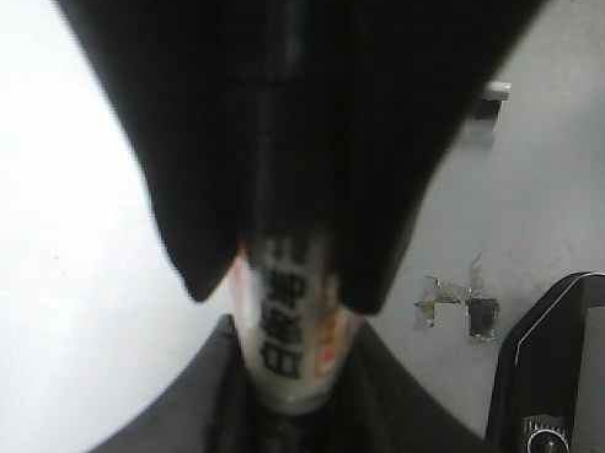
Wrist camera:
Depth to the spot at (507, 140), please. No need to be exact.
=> 1.14 m
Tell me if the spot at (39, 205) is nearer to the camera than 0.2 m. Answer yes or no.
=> No
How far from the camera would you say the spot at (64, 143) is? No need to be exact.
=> 0.31 m
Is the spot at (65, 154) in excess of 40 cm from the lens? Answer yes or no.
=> No
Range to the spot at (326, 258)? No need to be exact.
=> 0.07 m
